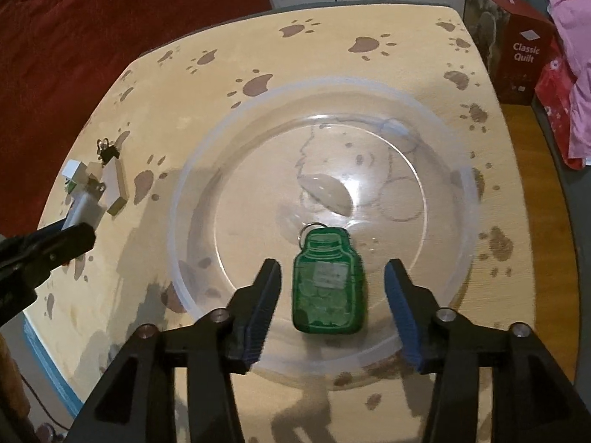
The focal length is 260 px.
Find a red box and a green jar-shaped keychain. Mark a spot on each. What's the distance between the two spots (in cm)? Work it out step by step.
Red box: at (525, 54), depth ≈ 83.9 cm
Green jar-shaped keychain: at (329, 289), depth ≈ 14.7 cm
Gap across the image ≈ 113.2 cm
Depth gap = 83.9 - 14.7 = 69.2 cm
Straight-line distance = sqrt(gap across the image^2 + depth gap^2) = sqrt(113.2^2 + 69.2^2) = 132.7 cm
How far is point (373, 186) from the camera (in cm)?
19.9
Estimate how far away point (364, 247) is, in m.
0.178
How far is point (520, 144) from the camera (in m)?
0.968
